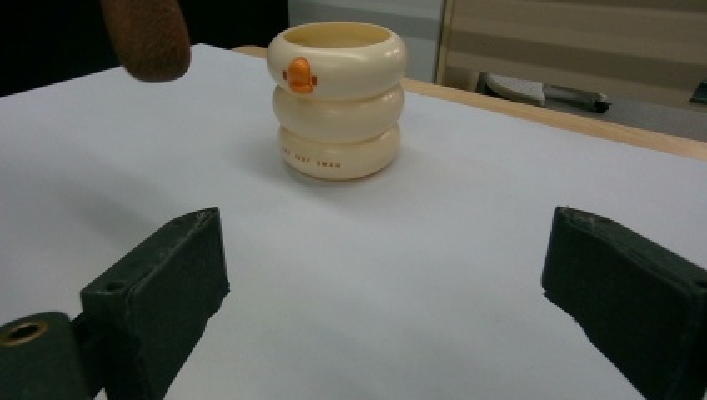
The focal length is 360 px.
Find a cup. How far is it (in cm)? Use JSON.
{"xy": [339, 99], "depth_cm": 24.3}
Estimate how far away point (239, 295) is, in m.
0.200
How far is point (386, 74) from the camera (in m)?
0.244
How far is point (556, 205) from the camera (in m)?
0.264
